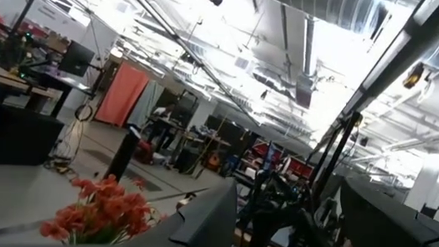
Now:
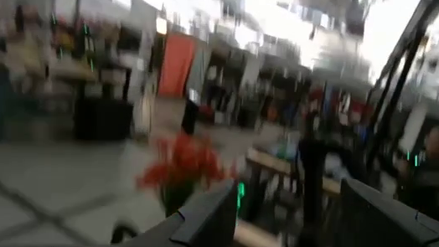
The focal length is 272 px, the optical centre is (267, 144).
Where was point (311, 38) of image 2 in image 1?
[262, 97]
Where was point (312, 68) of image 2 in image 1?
[259, 122]
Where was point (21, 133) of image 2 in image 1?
out of view
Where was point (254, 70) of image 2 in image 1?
[204, 113]
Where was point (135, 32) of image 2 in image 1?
[86, 49]
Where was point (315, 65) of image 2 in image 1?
[263, 121]
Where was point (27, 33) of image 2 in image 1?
out of view
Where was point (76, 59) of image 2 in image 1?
[5, 62]
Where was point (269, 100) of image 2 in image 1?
[213, 145]
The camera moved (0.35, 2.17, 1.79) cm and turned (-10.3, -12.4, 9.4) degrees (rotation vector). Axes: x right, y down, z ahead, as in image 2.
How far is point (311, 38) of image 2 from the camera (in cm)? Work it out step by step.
Same point in image 1: (262, 97)
Lens distortion: small
Corrected for the turn = (262, 97) rotated by (10.3, 12.4, -9.4) degrees = (310, 40)
Disparity in y = 40 − 38 = 2 px, too small to triangulate
Estimated depth ≈ 485.2 cm
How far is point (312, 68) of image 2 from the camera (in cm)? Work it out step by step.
Same point in image 1: (259, 122)
Lens distortion: small
Corrected for the turn = (259, 122) rotated by (10.3, 12.4, -9.4) degrees = (311, 67)
Disparity in x = 311 − 312 = -1 px, too small to triangulate
Estimated depth ≈ 493.3 cm
